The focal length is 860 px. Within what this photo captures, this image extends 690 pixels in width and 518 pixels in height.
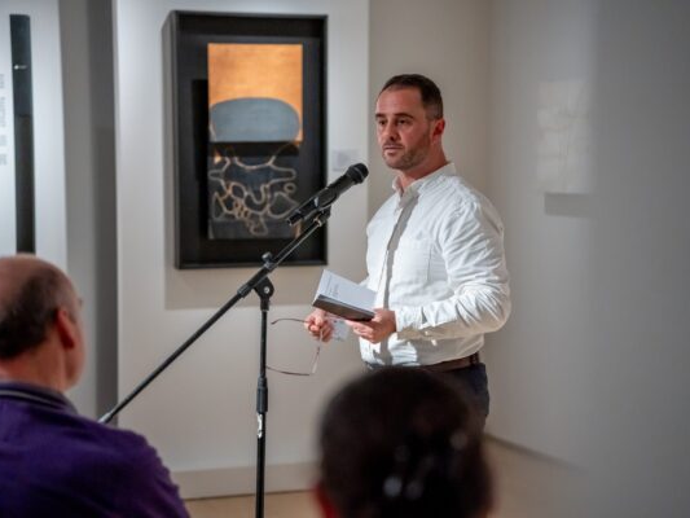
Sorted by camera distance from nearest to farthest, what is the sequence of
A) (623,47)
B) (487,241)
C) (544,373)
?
(487,241)
(623,47)
(544,373)

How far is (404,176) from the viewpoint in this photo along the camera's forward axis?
261 cm

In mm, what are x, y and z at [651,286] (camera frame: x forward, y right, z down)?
(3057, 1083, 98)

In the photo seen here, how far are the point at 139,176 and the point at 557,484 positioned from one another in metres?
2.20

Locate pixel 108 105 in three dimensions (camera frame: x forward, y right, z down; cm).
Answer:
(379, -104, -68)

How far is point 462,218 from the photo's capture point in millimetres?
2389

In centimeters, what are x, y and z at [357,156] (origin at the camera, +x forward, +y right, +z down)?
(374, 6, -45)

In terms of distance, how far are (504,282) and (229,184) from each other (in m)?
1.58

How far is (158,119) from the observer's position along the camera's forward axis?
3558 millimetres

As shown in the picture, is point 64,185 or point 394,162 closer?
point 394,162

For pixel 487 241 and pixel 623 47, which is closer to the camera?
pixel 487 241

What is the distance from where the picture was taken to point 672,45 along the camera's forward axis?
9.63 ft

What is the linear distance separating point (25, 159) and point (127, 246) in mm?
551

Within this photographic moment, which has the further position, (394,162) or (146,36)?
(146,36)

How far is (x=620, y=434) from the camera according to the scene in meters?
3.26

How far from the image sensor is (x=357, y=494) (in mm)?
761

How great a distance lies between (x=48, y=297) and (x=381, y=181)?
9.20 feet

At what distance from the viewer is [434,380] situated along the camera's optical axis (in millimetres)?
808

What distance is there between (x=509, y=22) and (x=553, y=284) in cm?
127

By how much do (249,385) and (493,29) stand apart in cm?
207

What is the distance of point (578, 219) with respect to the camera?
3638 millimetres

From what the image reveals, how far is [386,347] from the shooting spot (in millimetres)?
2507

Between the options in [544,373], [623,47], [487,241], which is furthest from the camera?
[544,373]
